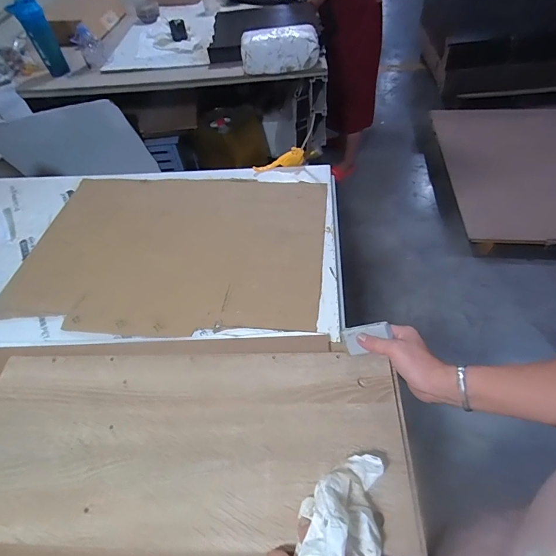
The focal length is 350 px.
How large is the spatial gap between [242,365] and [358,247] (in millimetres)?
1412

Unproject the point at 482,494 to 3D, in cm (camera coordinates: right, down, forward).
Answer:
(26.4, 27.9, 44.9)

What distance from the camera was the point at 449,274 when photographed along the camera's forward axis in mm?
1680

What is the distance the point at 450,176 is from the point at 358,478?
2234 millimetres

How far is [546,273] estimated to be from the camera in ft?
5.491

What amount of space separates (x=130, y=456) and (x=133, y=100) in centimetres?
163.8

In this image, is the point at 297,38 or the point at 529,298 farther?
the point at 529,298

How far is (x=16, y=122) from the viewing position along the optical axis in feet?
4.513

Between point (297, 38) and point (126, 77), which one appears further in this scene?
point (126, 77)

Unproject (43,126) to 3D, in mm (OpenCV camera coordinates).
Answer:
(-925, -601, 1390)

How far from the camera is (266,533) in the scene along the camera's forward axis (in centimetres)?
40.3

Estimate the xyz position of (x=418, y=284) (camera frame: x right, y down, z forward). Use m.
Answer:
(0.683, 0.031, 1.679)

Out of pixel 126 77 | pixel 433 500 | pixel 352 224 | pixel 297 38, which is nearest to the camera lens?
pixel 433 500

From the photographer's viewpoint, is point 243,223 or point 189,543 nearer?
point 189,543

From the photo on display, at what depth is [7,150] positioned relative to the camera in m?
1.476

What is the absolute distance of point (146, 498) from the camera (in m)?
0.435

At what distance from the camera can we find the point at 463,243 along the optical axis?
181.7 cm

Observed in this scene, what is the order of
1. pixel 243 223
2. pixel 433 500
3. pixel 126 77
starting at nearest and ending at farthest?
1. pixel 433 500
2. pixel 243 223
3. pixel 126 77

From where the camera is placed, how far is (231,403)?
493mm

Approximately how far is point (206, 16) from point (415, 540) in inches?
78.74

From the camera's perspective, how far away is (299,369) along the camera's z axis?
1.676ft

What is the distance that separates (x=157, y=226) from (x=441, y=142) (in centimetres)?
220.1
